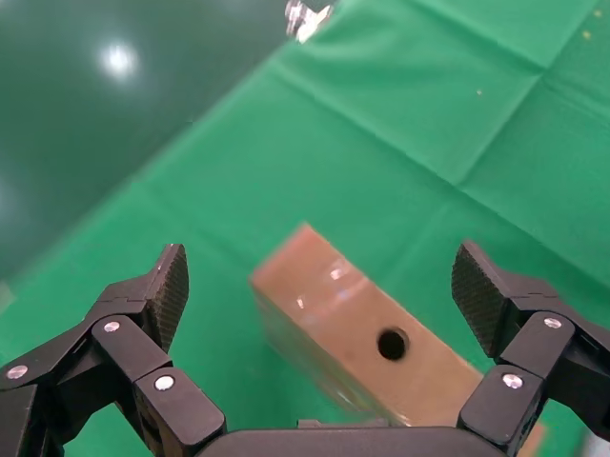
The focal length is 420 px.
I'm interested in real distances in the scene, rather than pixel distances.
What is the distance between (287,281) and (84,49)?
493mm

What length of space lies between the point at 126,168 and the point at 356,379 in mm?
396

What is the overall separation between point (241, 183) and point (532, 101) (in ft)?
1.46

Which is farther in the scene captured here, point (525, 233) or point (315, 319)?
point (525, 233)

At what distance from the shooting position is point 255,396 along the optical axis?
0.43m

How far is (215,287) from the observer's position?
466 mm

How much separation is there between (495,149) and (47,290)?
23.21 inches

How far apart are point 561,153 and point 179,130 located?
52.6 cm

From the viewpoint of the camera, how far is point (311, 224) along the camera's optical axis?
50.7 centimetres

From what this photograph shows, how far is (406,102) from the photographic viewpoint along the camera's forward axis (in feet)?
1.95

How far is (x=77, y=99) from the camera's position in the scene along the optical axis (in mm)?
521

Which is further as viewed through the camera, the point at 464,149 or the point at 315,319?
the point at 464,149

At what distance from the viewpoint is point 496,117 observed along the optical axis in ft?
1.98

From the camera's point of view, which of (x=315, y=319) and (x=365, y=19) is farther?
(x=365, y=19)

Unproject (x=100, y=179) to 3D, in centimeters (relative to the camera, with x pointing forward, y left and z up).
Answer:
(49.0, 24.6, 5.9)

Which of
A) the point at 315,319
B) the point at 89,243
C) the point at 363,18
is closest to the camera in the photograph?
the point at 315,319

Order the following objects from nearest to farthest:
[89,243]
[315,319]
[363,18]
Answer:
[315,319]
[89,243]
[363,18]

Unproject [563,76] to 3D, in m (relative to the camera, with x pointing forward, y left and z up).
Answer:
(0.644, -0.395, 0.232)

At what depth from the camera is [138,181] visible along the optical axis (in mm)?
496

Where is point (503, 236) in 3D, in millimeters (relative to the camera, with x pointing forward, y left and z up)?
(536, -253, -11)

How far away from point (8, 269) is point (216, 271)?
0.23 metres

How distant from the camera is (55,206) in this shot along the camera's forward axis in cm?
47.2

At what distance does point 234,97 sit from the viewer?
554 millimetres
